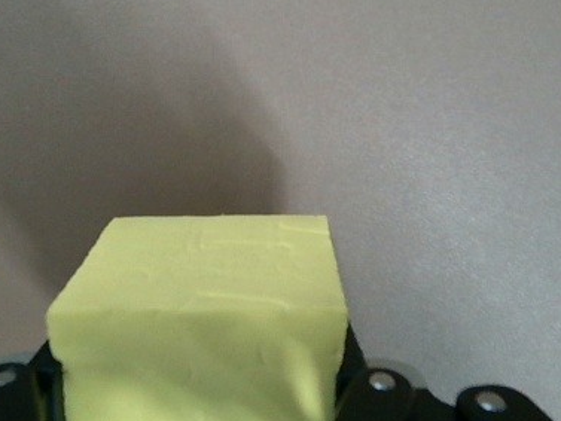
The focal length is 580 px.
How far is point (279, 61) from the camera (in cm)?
18.9
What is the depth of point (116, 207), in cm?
19.7
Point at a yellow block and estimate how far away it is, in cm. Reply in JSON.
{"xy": [198, 328], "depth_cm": 11.8}
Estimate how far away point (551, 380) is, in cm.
21.0
